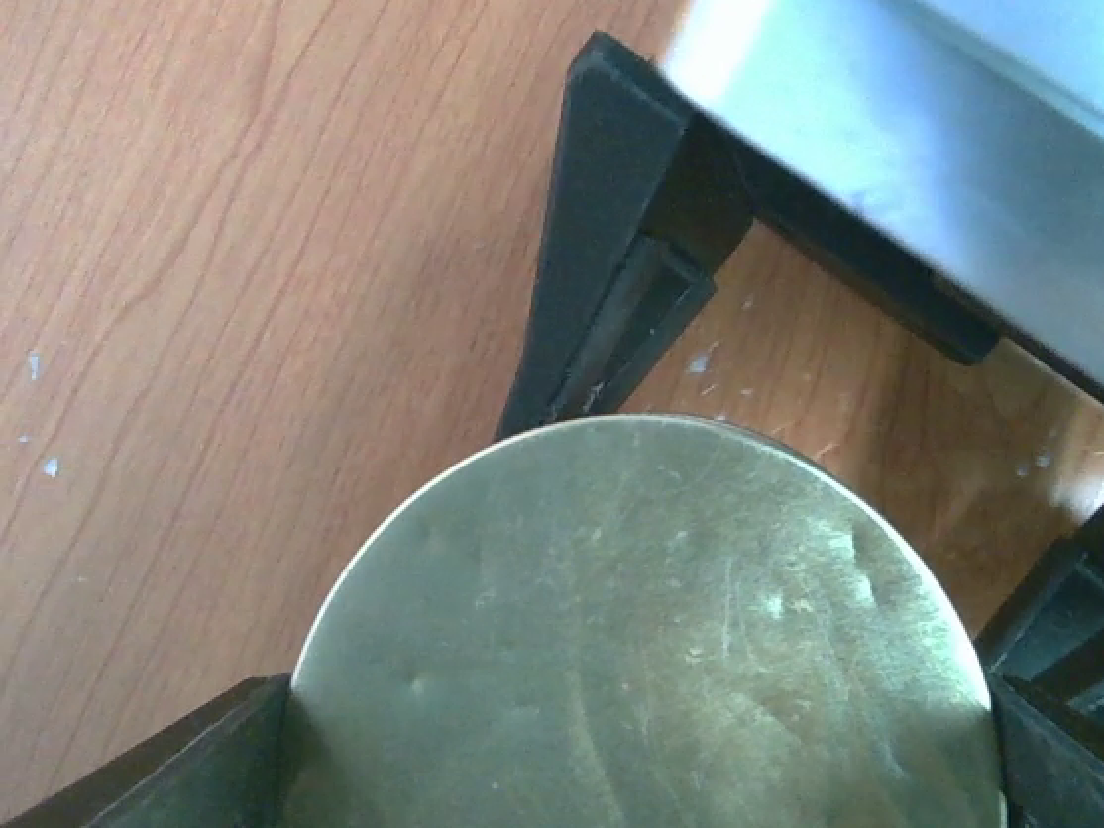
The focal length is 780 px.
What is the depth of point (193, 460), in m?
0.17
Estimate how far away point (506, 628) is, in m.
0.09
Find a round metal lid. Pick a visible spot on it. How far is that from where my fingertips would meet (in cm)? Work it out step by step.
Where the fingertips would meet: pixel (632, 727), depth: about 9.5 cm
Round metal lid: pixel (631, 672), depth: about 8.9 cm
Ahead = object depth - fingertip depth = 8.9 - 9.5 = -0.6 cm
Right of the fingertips: about 0.0 cm
Down from the fingertips: about -0.9 cm
Straight-line distance = sqrt(ahead^2 + right^2 + down^2) = sqrt((-0.6)^2 + 0.0^2 + (-0.9)^2) = 1.1 cm
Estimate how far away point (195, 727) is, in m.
0.08
